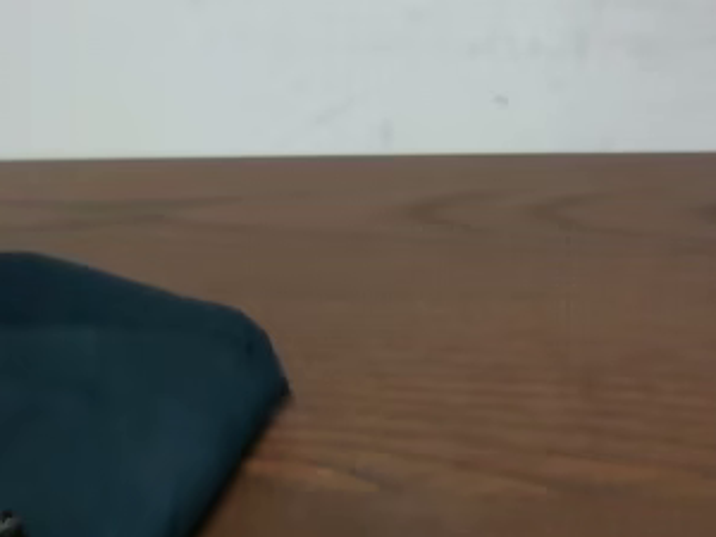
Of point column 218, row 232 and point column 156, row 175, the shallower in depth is point column 218, row 232.
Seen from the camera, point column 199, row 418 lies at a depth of 32.1 centimetres.
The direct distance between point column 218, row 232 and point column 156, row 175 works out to 12.1 centimetres.
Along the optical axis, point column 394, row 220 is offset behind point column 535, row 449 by 19.3 centimetres.
